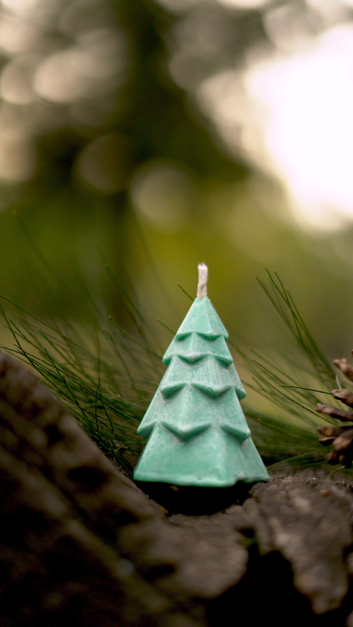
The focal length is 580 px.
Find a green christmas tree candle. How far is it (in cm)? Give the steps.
Location: (198, 411)
Opposite edges: (198, 486), (202, 264)
Apparent size = √((202 − 198)² + (486 − 264)²) = 222 px
Physical size ≈ 7.3 cm
Distance from the camera = focal length × physical size / apparent size = 580 × 7.3 / 222 = 19.1 cm
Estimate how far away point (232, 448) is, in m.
0.18
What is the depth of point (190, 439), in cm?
18.4
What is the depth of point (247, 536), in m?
0.17
